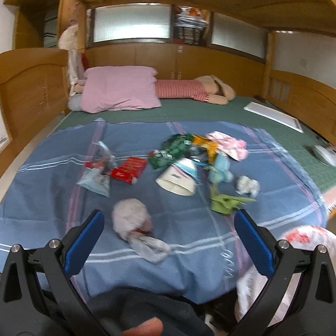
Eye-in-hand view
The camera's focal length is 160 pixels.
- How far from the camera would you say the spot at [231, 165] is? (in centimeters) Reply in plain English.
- 47.9 cm.
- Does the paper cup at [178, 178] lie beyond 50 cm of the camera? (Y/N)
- N
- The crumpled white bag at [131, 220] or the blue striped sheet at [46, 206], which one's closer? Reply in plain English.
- The crumpled white bag is the nearer one.
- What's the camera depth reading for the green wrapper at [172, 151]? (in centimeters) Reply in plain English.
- It's 42.3 cm away.
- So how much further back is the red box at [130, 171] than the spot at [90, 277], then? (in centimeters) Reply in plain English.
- Approximately 20.4 cm.
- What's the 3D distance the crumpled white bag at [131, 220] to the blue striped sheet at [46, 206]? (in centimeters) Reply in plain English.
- It's about 24.6 cm.
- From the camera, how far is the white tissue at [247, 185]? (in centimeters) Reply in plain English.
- 37.4 cm from the camera.
